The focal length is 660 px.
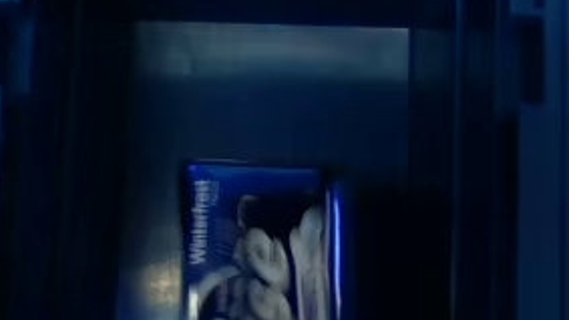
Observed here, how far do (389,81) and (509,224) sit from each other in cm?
8.5

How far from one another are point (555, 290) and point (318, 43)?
0.11 metres

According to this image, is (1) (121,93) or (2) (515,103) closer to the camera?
(2) (515,103)

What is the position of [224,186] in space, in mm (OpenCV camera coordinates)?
(-15, 7, 163)

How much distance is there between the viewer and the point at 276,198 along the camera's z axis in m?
0.16

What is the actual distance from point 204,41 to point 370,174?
6.1cm

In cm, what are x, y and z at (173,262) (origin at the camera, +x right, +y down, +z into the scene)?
(-3.1, 2.9, 18.3)

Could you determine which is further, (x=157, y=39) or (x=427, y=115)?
(x=157, y=39)

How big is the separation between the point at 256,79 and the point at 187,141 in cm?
2.6

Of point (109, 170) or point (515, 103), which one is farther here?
point (109, 170)

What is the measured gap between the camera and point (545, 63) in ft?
0.36

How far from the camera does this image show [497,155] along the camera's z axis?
0.12 m

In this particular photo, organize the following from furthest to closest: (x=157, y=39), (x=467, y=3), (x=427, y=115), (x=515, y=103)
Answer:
(x=157, y=39) → (x=427, y=115) → (x=467, y=3) → (x=515, y=103)

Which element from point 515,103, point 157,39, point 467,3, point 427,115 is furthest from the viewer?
point 157,39

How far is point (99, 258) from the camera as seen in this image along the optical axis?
16.3 centimetres

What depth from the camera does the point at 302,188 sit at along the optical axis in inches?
6.27

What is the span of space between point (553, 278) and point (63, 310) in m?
0.10

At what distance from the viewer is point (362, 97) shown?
0.19 meters

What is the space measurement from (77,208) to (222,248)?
0.04 metres

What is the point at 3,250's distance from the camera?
0.356 feet

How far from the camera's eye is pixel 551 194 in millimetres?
107

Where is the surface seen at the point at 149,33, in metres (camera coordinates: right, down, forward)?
(-0.039, -0.037, 0.190)

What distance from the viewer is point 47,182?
12.9 cm
